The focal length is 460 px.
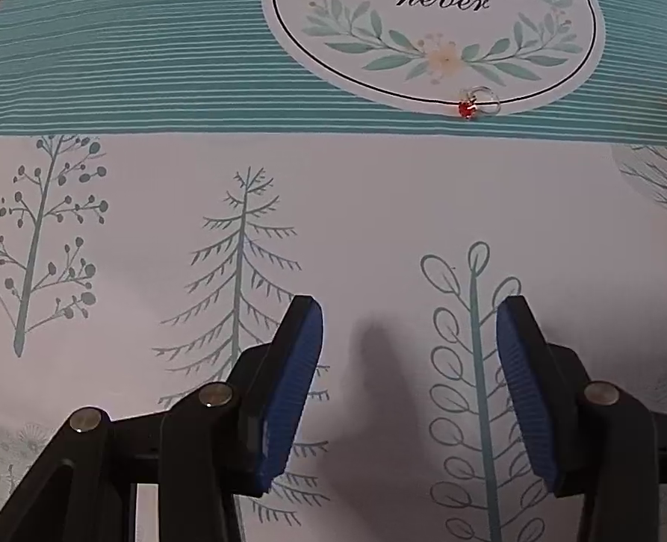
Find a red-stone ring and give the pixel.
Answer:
[477, 102]

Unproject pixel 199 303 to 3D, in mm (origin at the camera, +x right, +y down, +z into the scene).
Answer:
(-50, 13, 168)

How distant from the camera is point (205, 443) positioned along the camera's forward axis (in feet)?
0.24

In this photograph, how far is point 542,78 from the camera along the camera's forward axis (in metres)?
0.20

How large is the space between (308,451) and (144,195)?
120 millimetres

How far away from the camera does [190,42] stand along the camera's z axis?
0.21m

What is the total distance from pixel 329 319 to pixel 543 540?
11.3 cm

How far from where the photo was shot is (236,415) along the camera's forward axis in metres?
0.08

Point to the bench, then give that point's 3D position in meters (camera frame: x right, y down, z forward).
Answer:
(125, 295), at (-0.083, 0.013, 0.170)

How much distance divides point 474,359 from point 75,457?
0.423ft

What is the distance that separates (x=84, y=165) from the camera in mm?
191

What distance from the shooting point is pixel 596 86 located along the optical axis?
0.19 m

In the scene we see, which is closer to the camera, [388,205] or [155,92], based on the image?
[388,205]

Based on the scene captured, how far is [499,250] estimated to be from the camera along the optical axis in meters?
0.17

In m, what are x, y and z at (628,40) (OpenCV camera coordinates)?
(0.173, -0.132, 0.205)

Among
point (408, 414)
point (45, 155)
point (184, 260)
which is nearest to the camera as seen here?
point (408, 414)

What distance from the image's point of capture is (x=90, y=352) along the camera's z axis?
163 mm

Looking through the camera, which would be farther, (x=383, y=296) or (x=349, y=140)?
(x=349, y=140)

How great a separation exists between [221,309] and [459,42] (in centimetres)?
17.0
